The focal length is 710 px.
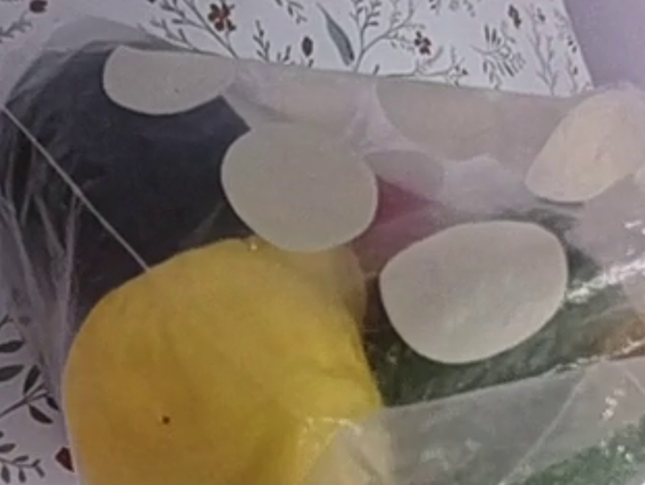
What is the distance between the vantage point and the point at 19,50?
21.4 centimetres

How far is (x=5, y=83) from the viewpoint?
20.9 centimetres

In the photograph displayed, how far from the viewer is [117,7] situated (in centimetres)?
24.4

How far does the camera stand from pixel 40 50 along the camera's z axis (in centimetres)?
21.9

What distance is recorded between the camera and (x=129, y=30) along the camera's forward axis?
0.804ft

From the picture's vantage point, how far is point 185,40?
0.863 ft

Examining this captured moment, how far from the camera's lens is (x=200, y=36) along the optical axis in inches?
10.57

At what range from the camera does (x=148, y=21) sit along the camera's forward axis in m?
0.252

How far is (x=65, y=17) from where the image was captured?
22.8cm
